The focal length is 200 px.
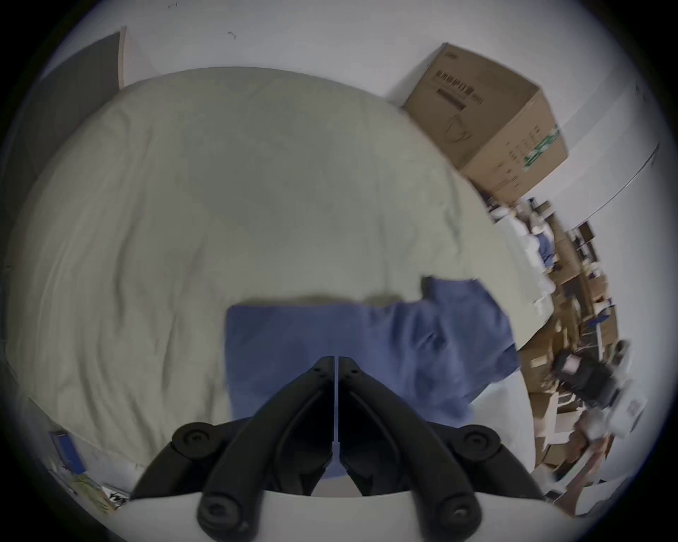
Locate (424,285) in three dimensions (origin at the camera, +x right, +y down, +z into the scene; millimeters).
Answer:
(122, 19, 272)

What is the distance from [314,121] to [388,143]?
0.673 ft

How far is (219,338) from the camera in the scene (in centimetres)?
15.4

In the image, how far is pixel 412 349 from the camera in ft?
0.693

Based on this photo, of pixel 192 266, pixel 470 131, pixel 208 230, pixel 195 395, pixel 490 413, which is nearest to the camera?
pixel 195 395

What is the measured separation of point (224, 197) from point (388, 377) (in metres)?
0.282

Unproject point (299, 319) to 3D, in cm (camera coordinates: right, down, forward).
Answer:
(-3.7, 4.5, 18.3)

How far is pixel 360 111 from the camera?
0.513m

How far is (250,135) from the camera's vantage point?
0.281 meters

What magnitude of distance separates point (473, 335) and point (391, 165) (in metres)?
0.368

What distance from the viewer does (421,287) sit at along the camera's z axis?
0.267m

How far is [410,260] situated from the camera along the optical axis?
28.1 centimetres

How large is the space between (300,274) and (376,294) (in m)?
0.093

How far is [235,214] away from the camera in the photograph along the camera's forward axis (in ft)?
0.695

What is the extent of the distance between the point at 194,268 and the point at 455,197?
58.1 cm

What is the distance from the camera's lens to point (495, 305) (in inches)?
11.43

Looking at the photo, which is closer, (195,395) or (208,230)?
(195,395)

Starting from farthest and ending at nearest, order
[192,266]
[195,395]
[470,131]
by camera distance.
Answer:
1. [470,131]
2. [192,266]
3. [195,395]

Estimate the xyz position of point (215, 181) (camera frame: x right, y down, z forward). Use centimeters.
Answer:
(-16.6, -12.2, 21.9)

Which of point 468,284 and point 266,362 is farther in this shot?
point 468,284

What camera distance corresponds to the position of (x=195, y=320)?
0.499ft

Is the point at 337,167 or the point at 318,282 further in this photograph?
the point at 337,167

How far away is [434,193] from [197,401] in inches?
21.15
